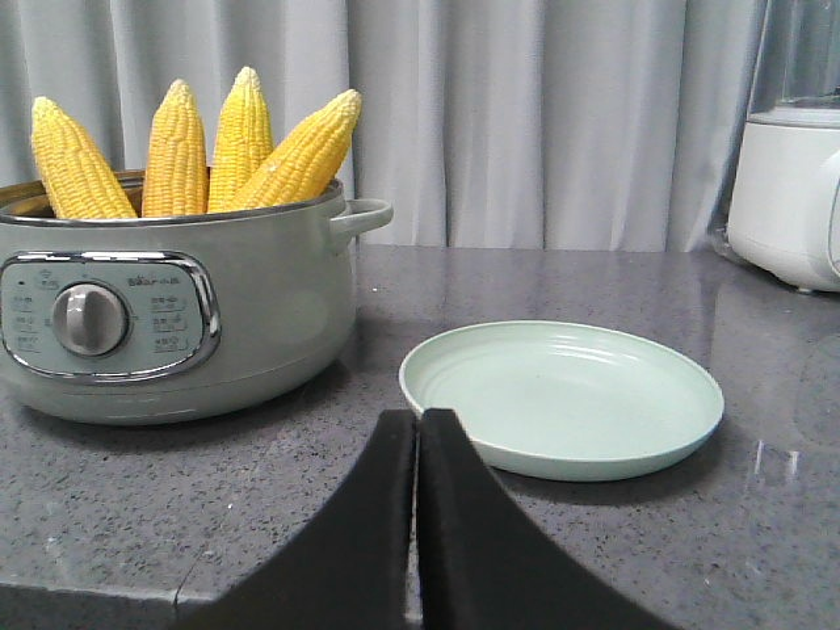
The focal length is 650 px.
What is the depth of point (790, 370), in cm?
49.3
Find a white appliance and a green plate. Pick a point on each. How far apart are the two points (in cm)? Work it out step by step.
White appliance: at (788, 198), depth ≈ 64.8 cm
Green plate: at (561, 395), depth ≈ 43.3 cm
Offset across the image ≈ 31.5 cm
Depth offset = 64.8 − 43.3 = 21.5 cm
Distance = √(offset across the image² + depth offset²) = √(31.5² + 21.5²) = 38.1 cm
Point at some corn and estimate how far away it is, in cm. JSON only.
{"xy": [198, 150], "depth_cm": 52.6}
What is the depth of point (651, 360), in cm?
45.2
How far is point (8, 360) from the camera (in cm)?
37.9
